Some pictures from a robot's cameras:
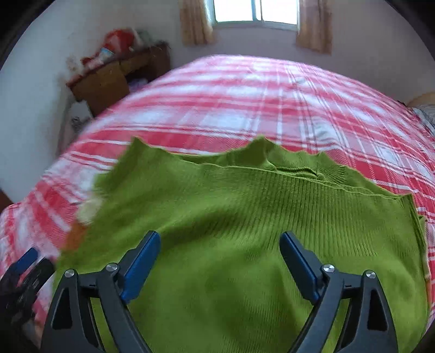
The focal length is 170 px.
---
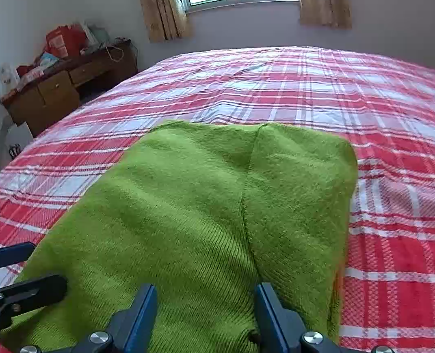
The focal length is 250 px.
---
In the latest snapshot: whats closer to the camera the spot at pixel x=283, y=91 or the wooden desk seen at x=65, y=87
spot at pixel x=283, y=91
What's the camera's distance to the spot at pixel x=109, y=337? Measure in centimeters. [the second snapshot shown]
6.4
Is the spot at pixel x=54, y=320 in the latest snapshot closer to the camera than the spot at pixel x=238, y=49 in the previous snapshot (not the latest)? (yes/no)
Yes
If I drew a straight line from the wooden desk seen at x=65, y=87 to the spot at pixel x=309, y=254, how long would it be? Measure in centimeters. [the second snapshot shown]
192.9
